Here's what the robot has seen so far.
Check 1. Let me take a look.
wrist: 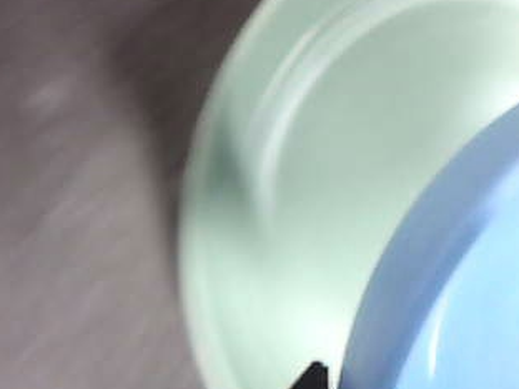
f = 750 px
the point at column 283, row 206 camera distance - 22.4 cm
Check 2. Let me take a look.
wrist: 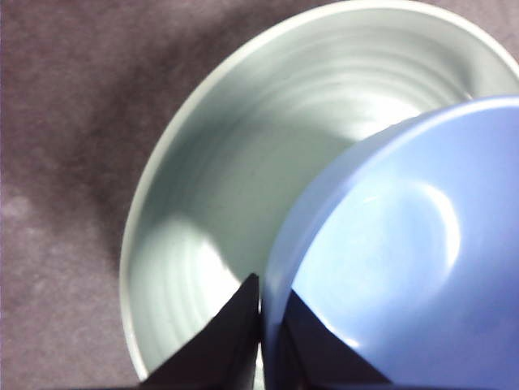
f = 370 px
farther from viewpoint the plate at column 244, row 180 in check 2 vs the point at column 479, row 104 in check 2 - the plate at column 244, row 180 in check 2
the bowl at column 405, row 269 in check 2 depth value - 16.7 cm
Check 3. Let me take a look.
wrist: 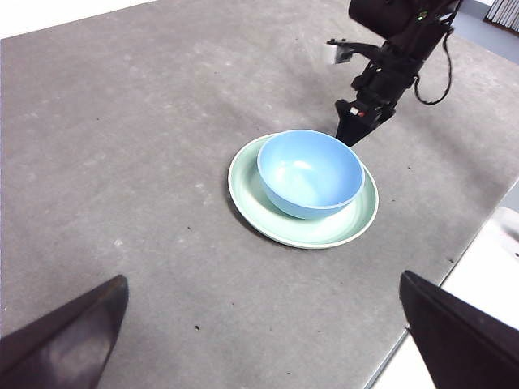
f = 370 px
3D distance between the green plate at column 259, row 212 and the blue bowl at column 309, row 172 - 10.6 cm
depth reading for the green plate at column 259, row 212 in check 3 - 46.8 cm
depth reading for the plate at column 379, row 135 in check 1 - 23.2 cm
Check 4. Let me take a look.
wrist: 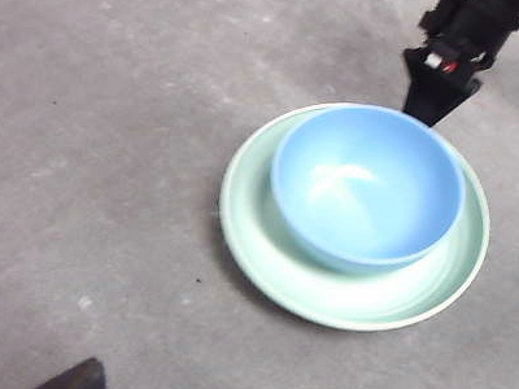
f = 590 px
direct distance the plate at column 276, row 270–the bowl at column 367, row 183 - 13.4 cm
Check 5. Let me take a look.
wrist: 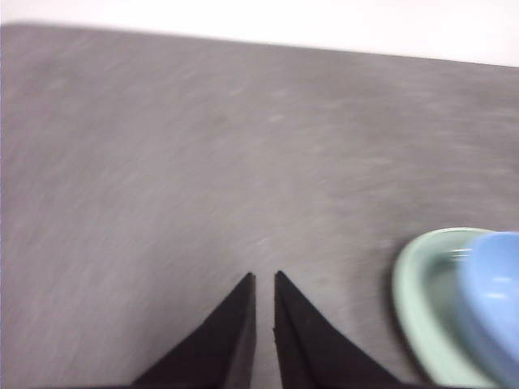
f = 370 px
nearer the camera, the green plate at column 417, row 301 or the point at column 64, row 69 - the green plate at column 417, row 301
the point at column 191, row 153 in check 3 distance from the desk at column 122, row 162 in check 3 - 9.3 cm
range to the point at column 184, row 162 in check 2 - 13.4 cm
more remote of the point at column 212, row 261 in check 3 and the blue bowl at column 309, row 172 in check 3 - the blue bowl at column 309, row 172 in check 3
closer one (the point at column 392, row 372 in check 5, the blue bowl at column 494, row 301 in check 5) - the point at column 392, row 372 in check 5
